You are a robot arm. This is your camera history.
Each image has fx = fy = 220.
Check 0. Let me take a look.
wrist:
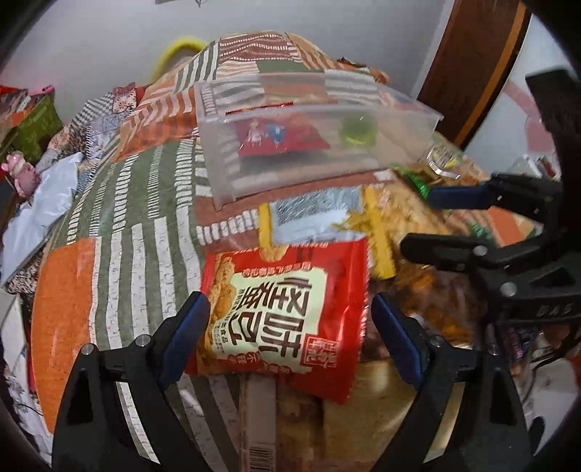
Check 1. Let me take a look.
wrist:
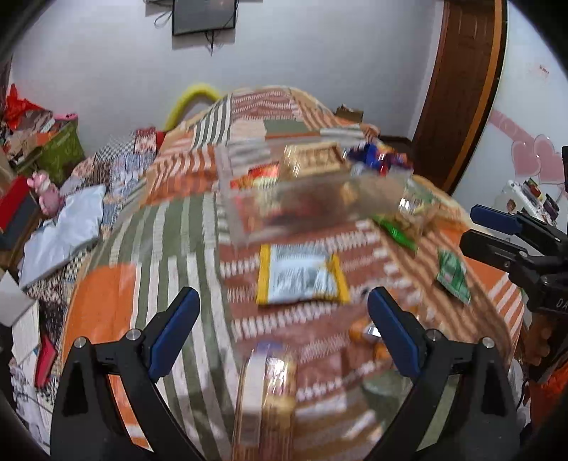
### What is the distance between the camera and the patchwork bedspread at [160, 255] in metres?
0.228 m.

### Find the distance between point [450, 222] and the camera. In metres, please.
0.282 m.

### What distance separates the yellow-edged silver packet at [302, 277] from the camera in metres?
0.196 m.

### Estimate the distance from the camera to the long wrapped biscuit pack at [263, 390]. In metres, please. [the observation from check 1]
0.126 m.

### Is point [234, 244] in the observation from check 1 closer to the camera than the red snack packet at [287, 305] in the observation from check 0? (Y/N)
N.

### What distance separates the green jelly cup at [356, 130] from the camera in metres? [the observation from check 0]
0.169 m.

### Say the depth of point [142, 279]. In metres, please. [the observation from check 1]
0.203 m.

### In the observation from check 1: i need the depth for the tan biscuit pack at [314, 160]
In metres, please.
0.220 m.

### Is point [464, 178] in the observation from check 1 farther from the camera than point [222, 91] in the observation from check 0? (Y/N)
Y.

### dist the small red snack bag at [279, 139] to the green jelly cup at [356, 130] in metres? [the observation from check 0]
0.069 m.

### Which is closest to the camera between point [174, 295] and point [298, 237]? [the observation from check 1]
Point [174, 295].

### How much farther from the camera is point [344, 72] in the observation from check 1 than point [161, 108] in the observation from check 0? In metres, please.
1.070 m.

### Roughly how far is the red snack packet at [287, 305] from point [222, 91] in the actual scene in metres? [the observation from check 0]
0.329 m.

